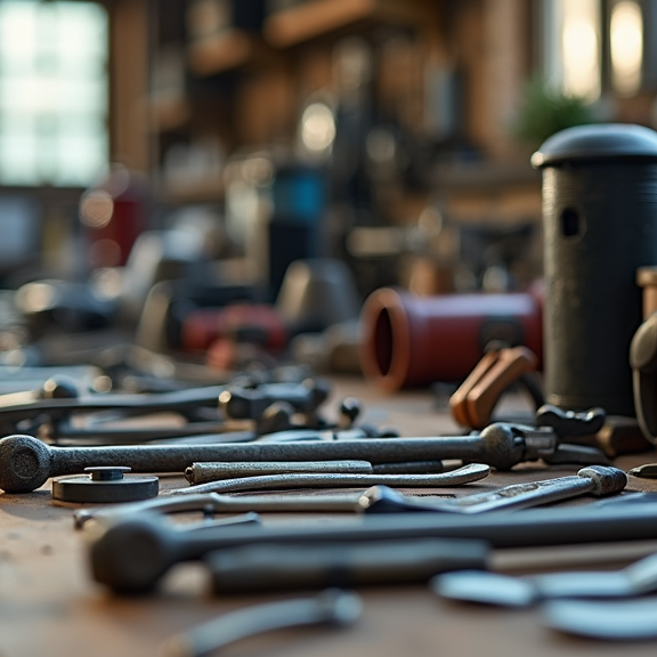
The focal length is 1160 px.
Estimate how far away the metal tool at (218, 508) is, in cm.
80.5
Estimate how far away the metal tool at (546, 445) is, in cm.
101.0
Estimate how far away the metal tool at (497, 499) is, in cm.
83.3
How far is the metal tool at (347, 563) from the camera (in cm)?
60.9
